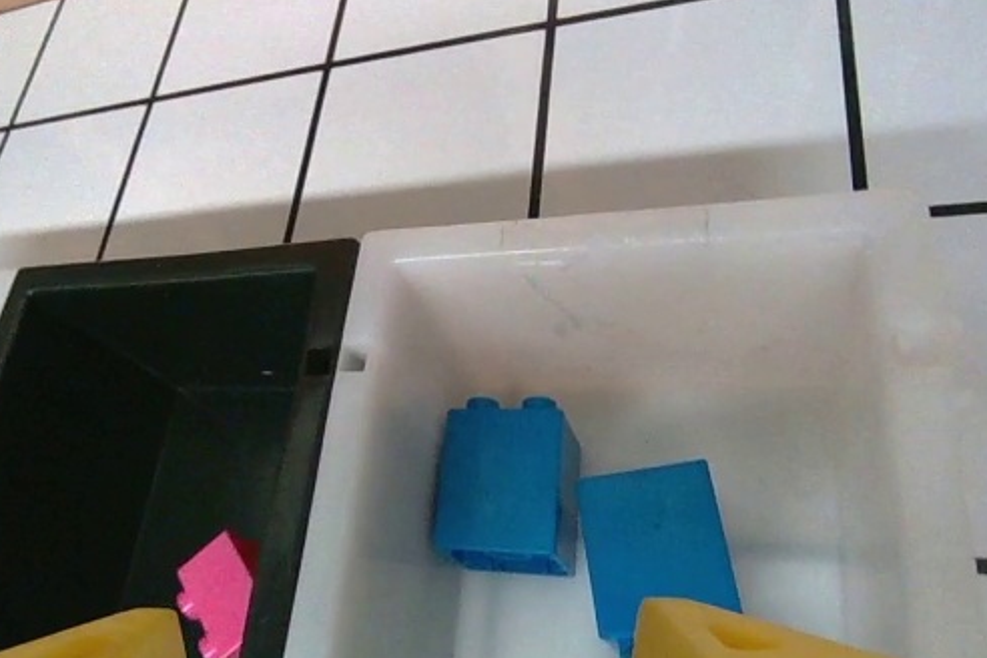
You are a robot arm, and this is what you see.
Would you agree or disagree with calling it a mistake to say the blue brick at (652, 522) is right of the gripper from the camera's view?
disagree
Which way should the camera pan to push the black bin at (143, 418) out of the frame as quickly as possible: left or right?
right
